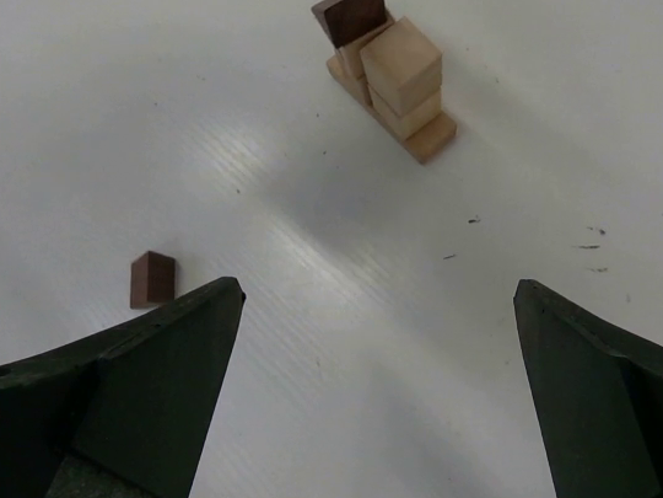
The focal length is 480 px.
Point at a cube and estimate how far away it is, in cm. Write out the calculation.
Position in the image: (402, 62)
Endpoints: (376, 37), (429, 95)
Size in pixels = √((429 - 376)² + (95 - 37)²) = 79 px
True size ≈ 4.0 cm
Depth = focal length · true size / size in pixels = 480 · 4.0 / 79 = 24.3 cm
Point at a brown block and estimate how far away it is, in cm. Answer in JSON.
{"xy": [352, 10], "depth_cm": 22.1}
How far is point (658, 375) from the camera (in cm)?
7.5
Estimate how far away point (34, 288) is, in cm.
30.5
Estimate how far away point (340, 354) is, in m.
0.278
